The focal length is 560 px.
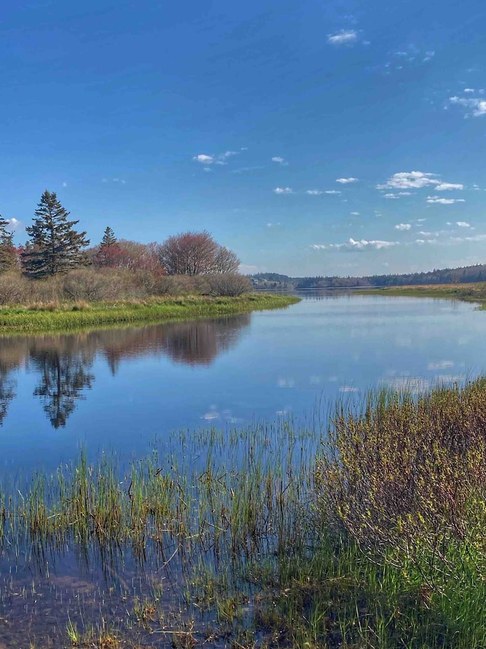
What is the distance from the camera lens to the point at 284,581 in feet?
17.5

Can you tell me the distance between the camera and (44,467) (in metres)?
9.50

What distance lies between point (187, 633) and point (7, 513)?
362cm

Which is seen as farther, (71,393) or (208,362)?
(208,362)

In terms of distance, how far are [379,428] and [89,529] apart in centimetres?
450

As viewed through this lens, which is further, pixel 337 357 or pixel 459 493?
pixel 337 357

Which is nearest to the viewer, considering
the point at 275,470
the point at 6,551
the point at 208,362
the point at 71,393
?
the point at 6,551

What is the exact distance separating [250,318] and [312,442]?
37542mm

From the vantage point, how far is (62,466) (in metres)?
9.41

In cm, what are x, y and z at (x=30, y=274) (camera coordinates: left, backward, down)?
(2151, -5605, -501)

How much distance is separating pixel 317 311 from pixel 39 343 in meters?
32.4

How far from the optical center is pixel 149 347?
2761 cm

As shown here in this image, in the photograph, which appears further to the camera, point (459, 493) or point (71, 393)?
point (71, 393)

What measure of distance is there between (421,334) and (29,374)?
19722 mm

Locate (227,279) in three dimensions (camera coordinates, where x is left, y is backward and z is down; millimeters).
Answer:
(1946, -67176, -5213)

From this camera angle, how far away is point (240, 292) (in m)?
67.9

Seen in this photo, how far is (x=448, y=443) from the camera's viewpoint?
7078mm

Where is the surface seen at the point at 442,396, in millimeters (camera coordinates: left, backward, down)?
(-3956, -11457, 1466)

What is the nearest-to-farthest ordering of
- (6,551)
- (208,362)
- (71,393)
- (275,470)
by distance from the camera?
(6,551)
(275,470)
(71,393)
(208,362)

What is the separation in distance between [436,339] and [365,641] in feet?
83.2

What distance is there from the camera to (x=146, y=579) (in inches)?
219

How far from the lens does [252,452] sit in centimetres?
911

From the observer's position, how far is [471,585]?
4090 mm
